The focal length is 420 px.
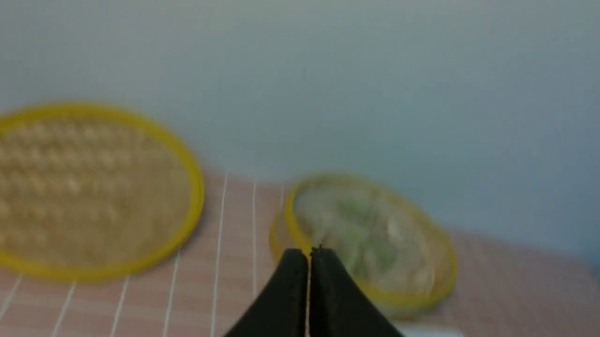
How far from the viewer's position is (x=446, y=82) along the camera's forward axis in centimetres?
59.2

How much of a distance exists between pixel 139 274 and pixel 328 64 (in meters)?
0.349

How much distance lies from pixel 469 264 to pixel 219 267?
1.528 feet

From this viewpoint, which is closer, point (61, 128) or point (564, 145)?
point (61, 128)

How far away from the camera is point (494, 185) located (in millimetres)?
729

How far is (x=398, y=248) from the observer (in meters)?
0.633

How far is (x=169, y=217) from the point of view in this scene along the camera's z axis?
0.526m

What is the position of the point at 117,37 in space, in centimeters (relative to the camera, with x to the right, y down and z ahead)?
(-22.8, -17.0, 52.8)

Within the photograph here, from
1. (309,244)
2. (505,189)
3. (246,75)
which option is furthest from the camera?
(505,189)

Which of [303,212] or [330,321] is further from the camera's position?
[303,212]

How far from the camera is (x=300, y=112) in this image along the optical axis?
0.608 metres

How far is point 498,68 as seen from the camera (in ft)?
1.916

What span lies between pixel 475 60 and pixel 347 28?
185 mm

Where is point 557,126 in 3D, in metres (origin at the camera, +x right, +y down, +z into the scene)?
(0.390, -0.073, 0.650)

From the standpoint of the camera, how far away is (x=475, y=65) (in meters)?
0.578

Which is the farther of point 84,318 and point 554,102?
point 554,102

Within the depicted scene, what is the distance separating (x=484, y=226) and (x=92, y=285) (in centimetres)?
66.9

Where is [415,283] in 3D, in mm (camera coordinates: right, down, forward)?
(154, 150, 578)

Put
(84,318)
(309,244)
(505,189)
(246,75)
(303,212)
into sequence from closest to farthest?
(84,318) → (309,244) → (246,75) → (303,212) → (505,189)

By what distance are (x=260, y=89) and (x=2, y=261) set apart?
35.3cm

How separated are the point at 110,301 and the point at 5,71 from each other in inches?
13.34

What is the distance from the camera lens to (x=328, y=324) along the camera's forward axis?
0.080m

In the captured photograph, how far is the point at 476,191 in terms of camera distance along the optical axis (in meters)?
0.735
